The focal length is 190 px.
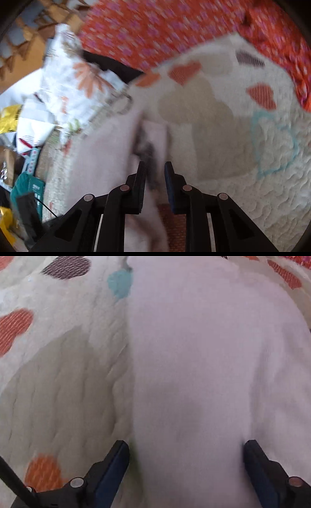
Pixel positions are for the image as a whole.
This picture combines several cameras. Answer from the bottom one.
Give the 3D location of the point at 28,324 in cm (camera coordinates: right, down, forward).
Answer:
(-13.8, -6.2, 16.7)

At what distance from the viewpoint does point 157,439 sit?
4.90 inches

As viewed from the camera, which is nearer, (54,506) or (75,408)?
(54,506)

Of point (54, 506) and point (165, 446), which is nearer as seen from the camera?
point (54, 506)

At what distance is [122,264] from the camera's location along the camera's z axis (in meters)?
0.217

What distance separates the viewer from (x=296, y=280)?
29.4 cm

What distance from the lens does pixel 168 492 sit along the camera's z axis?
11.3 centimetres

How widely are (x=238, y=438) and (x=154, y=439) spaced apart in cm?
5.7

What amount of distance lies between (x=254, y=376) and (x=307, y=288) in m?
0.367

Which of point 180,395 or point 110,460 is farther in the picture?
point 180,395

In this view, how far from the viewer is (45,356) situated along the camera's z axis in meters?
0.154

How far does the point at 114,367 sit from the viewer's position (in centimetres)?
15.6

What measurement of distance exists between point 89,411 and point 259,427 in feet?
0.418

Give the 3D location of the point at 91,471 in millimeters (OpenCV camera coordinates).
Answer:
(-34, 44, 86)

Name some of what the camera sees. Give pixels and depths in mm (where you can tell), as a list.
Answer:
- cream heart-patterned quilt (41, 383): 143 mm
- pale pink garment (214, 369)

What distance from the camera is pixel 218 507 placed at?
0.341ft

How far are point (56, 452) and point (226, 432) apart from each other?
12.2cm

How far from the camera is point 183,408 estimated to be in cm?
12.7
